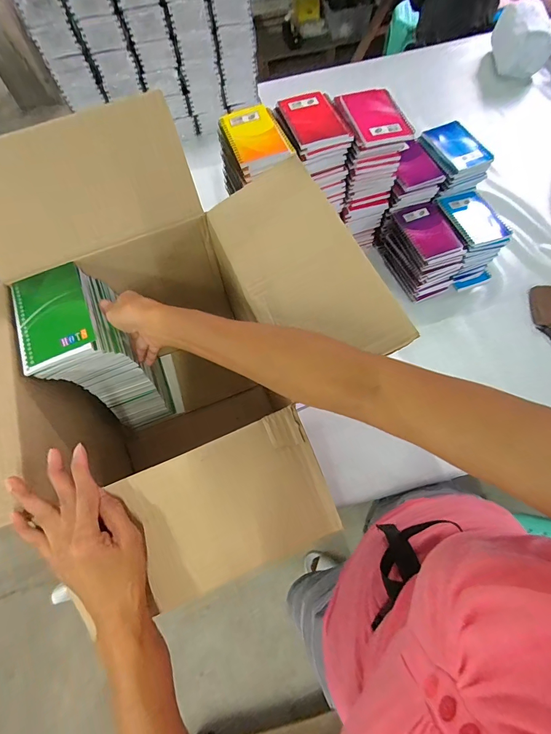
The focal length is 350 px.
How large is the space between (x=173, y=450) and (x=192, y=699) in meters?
0.994

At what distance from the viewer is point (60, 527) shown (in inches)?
12.45

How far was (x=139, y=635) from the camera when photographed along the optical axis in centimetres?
30.1

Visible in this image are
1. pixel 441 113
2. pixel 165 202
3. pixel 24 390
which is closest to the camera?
pixel 24 390

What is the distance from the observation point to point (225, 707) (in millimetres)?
1124

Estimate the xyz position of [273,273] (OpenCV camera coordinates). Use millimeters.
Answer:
(-2, -112, 420)

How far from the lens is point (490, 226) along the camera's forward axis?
689 mm

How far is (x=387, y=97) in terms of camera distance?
0.618 metres

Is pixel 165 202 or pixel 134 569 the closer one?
pixel 134 569

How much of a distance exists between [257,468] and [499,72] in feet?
4.842

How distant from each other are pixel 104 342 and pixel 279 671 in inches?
52.39

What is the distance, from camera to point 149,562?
0.352m

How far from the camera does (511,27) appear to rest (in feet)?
3.408

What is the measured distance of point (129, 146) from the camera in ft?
1.401

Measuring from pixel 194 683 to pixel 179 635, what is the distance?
5.53 inches

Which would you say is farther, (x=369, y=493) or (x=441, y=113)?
(x=441, y=113)

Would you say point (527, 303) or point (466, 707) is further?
point (527, 303)

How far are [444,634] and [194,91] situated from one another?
1244mm

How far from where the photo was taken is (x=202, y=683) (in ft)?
3.733

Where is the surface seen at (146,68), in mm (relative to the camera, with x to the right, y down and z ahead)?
(-326, -756, 891)

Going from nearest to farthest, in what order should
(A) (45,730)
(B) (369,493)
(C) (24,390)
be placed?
(C) (24,390)
(B) (369,493)
(A) (45,730)

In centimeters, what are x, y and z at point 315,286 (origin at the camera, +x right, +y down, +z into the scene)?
(4.5, -9.1, 39.7)

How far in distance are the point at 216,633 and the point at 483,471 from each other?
4.456 ft
